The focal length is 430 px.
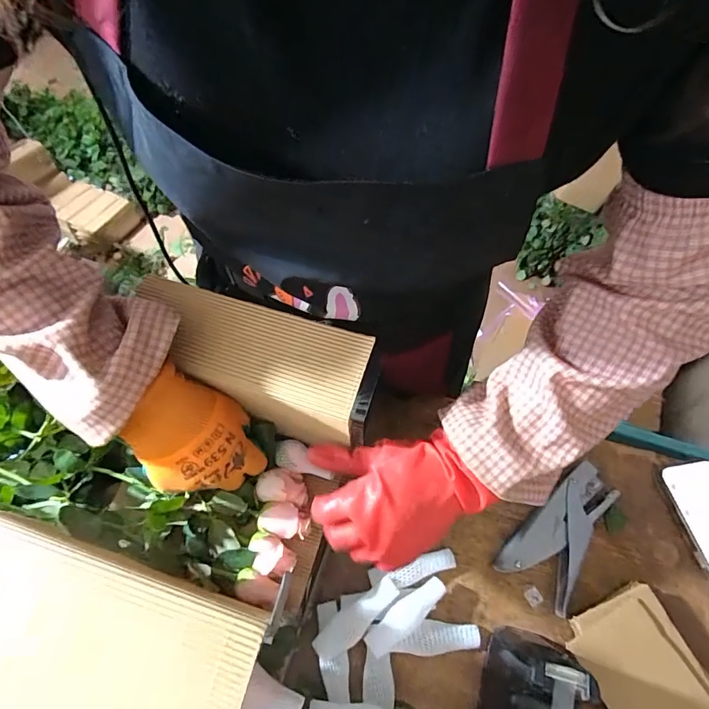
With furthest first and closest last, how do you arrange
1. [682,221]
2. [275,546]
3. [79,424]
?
1. [275,546]
2. [79,424]
3. [682,221]

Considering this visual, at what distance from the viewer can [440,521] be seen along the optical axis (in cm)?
34.5

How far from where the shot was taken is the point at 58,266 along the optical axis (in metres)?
0.288

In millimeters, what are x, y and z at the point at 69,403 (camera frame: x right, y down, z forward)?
(-199, 34, 297)

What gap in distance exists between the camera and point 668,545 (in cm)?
44.7

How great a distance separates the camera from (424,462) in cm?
33.5

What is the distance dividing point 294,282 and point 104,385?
14.2 cm

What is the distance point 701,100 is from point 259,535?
420 mm

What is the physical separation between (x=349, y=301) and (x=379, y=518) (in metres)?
0.165

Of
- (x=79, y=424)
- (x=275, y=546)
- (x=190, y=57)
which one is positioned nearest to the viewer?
(x=190, y=57)

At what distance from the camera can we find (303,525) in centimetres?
37.9

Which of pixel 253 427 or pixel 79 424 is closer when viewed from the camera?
pixel 79 424

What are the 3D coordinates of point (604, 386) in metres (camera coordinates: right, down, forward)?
(0.174, 0.022, 0.296)

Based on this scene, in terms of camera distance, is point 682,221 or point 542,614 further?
point 542,614

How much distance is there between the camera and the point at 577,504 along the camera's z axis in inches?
17.49

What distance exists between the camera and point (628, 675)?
362 millimetres

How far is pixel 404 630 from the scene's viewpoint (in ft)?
1.258

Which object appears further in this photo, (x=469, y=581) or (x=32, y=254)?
(x=469, y=581)

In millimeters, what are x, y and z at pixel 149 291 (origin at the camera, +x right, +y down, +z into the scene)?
(-171, -52, 355)

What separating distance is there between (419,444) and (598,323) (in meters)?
0.161

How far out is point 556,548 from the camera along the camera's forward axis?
0.427m

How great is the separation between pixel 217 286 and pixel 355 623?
1.129ft

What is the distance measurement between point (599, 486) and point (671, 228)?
305mm
